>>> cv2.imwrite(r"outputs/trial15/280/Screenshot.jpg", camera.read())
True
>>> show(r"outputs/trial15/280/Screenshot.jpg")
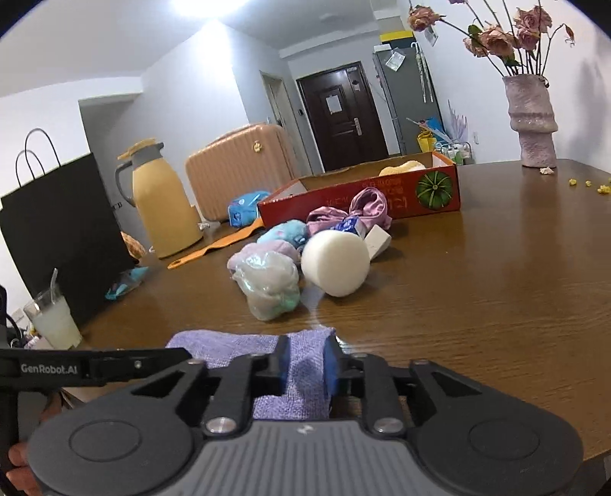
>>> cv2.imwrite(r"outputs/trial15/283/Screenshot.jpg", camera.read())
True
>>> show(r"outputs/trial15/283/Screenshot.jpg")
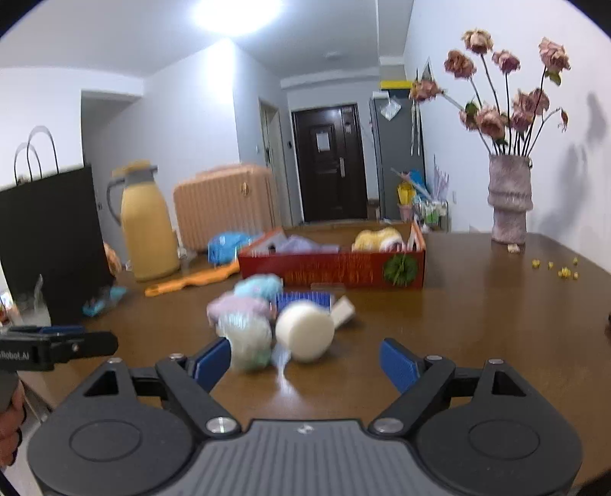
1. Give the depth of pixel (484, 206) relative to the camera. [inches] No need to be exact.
approx. 49 in
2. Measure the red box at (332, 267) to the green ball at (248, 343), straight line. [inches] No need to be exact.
approx. 9 in
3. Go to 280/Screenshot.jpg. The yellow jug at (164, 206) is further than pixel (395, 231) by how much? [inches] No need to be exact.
approx. 10 in
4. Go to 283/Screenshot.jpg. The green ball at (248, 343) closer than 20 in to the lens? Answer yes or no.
yes
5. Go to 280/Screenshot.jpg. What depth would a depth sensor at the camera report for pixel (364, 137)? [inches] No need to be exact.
approx. 169 in
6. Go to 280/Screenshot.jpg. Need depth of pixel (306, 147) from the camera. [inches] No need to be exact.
approx. 166 in
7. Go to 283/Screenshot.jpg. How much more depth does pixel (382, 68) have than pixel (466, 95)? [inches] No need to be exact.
approx. 72 in
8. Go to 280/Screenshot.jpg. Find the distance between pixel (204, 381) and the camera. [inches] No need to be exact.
approx. 3 in
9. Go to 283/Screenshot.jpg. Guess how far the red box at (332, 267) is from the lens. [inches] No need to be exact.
approx. 18 in
